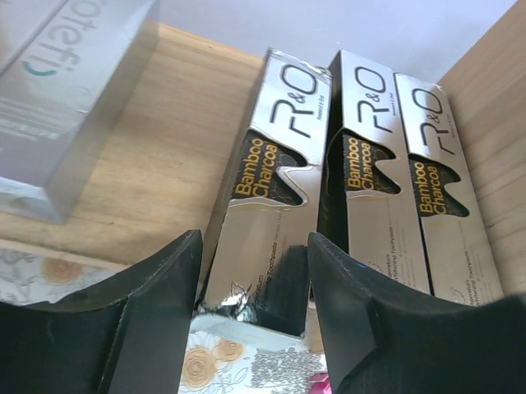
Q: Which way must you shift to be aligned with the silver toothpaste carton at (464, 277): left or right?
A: right
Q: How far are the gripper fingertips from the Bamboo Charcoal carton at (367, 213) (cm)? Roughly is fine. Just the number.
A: 7
